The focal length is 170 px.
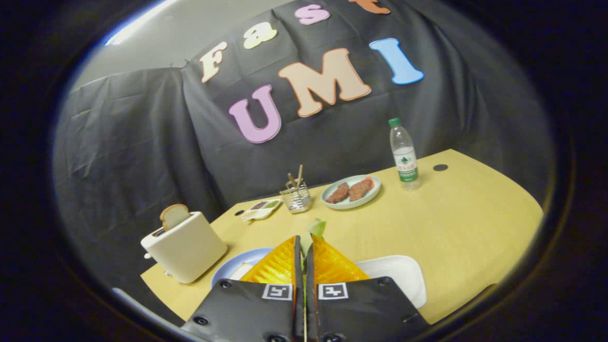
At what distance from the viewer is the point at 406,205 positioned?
38.2cm

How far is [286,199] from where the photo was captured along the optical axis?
0.601 m

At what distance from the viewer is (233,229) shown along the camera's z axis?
24.10 inches

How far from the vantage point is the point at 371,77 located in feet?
2.143

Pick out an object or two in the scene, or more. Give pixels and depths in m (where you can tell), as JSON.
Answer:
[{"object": "blue plate", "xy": [230, 270], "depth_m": 0.327}, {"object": "small white dish", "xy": [261, 208], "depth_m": 0.718}, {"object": "wooden table", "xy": [464, 217]}, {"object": "cream toaster", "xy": [185, 245], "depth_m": 0.324}, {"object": "white tray", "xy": [401, 277], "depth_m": 0.182}, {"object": "water bottle", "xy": [404, 155]}]

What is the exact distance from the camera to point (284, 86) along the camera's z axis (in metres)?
0.797

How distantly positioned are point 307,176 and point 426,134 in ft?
2.181

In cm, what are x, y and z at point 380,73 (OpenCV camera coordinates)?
(36.0, -53.6, 63.0)

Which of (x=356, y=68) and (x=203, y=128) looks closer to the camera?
(x=356, y=68)

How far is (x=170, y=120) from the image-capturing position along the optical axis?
0.840m

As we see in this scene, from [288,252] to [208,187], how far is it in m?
1.132

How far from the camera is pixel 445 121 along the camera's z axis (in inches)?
22.18

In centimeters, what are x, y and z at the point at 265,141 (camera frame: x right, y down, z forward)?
(-21.8, -19.2, 93.6)

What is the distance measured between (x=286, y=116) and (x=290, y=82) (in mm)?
217

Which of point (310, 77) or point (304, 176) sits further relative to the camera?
point (304, 176)

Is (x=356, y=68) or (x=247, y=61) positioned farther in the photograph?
(x=247, y=61)

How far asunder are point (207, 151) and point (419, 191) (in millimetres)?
1195

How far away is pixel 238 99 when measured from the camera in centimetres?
90.2
